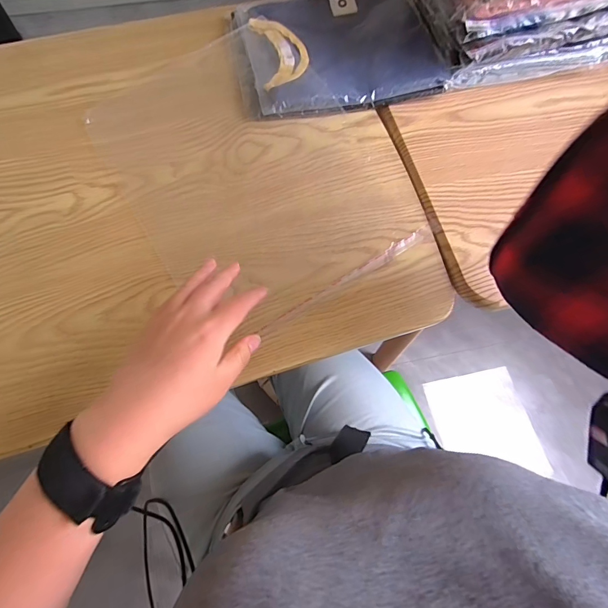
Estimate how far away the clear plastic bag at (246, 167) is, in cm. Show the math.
Edge pixels: (186, 55), (321, 301)
True size ≈ 35.8 cm
Apparent size = √((321 - 186)² + (301 - 55)²) = 281 px
Focal length ≈ 360 px
Depth = focal length × true size / apparent size = 360 × 35.8 / 281 = 45.9 cm
